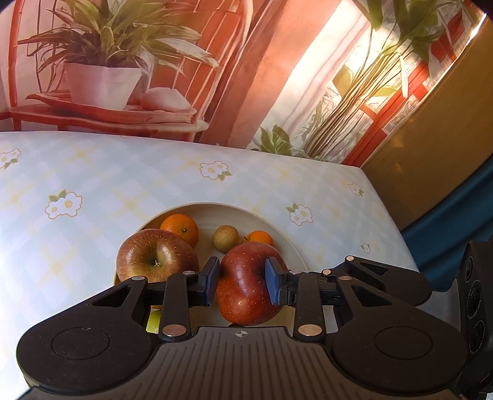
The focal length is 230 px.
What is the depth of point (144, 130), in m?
0.382
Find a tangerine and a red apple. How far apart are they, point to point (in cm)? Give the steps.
Tangerine: pixel (182, 225), depth ≈ 20.2 cm
Red apple: pixel (156, 254), depth ≈ 15.4 cm
Gap across the image ≈ 1.9 cm
Depth gap = 20.2 − 15.4 = 4.8 cm
Total distance = √(gap across the image² + depth gap²) = √(1.9² + 4.8²) = 5.2 cm
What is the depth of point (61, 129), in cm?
32.3
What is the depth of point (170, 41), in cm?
26.3
